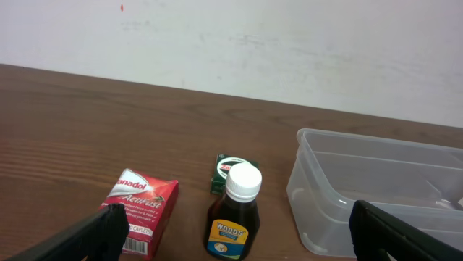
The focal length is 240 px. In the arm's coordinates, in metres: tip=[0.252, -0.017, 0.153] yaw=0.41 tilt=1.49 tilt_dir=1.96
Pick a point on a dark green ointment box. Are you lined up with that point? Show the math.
Dark green ointment box: at (226, 160)
Where the gripper would land if lowered vertically: below the picture
Gap right in the picture ~ 0.015 m
Gap up in the picture ~ 0.208 m
Picture right, in the arm's axes = (cos(yaw), sin(yaw)) = (cos(0.41), sin(0.41)) = (0.917, 0.399)
Picture up, in the arm's axes = (-sin(yaw), cos(yaw)) = (-0.399, 0.917)
Move = gap right * picture right + gap up * picture up = 0.015 * (0.917, 0.399) + 0.208 * (-0.399, 0.917) = (-0.069, 0.197) m
Target = tip + move = (0.252, -0.017) + (-0.069, 0.197) = (0.183, 0.180) m
Length of the move = sqrt((-0.069)**2 + 0.197**2) = 0.209 m
Lined up (within 0.02 m)? 0.209 >= 0.02, so no
